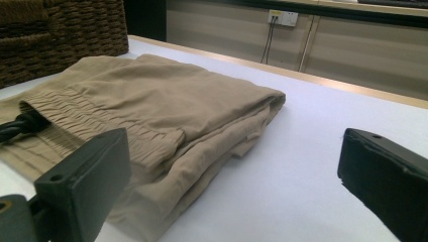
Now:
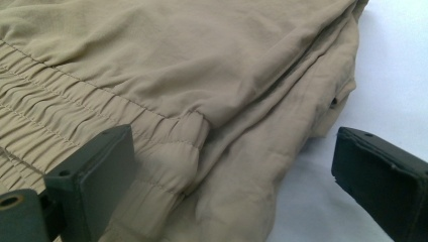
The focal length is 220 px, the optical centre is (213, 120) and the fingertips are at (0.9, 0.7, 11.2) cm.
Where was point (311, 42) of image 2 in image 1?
[242, 114]
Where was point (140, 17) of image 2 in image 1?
[155, 93]
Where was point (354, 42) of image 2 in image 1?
[263, 116]
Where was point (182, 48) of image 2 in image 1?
[175, 110]
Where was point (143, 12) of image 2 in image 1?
[157, 91]
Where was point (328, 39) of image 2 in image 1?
[250, 113]
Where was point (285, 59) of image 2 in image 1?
[225, 117]
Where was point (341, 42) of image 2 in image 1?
[258, 116]
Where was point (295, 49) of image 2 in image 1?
[230, 114]
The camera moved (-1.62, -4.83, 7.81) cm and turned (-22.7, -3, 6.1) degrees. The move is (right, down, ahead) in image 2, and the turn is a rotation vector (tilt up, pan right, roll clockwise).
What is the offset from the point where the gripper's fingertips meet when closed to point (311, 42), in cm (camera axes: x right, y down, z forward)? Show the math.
In image 1: (242, 114)
Lens distortion: small
With the camera's turn undone = (242, 114) rotated by (22.7, 3, -6.1) degrees = (252, 16)
Disparity in x = 252 - 311 = -59 px
Pixels from centre = 252 - 213 = 39 px
Depth = (focal length * move right - pixels from centre * move ahead) / disparity = (220 * (-1.62) - 39 * 7.81) / (-59) = (-356.4 - 304.59) / (-59) = -660.99 / (-59) = 11.2 cm
Right of the camera = (x - centre x) * depth / focal length = (311 - 213) * 11.2 / 220 = 5.0 cm
Down from the camera = (y - centre y) * depth / focal length = (42 - 120) * 11.2 / 220 = -4.0 cm
From the fingertips = (right, down, depth) - fingertips = (5.0, -4.0, 11.2) - (0.9, 0.7, 11.2) = (4.1, -4.7, 0.0) cm
Between the fingers? no
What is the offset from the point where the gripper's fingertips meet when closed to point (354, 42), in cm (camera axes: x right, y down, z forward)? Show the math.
In image 1: (263, 116)
Lens distortion: small
With the camera's turn undone = (263, 116) rotated by (22.7, 3, -6.1) degrees = (275, 16)
Disparity in x = 275 - 354 = -79 px
Pixels from centre = 275 - 213 = 62 px
Depth = (focal length * move right - pixels from centre * move ahead) / disparity = (220 * (-1.62) - 62 * 7.81) / (-79) = (-356.4 - 484.22) / (-79) = -840.62 / (-79) = 10.6 cm
Right of the camera = (x - centre x) * depth / focal length = (354 - 213) * 10.6 / 220 = 6.8 cm
Down from the camera = (y - centre y) * depth / focal length = (42 - 120) * 10.6 / 220 = -3.8 cm
From the fingertips = (right, down, depth) - fingertips = (6.8, -3.8, 10.6) - (0.9, 0.7, 11.2) = (5.9, -4.5, -0.6) cm
Between the fingers? no
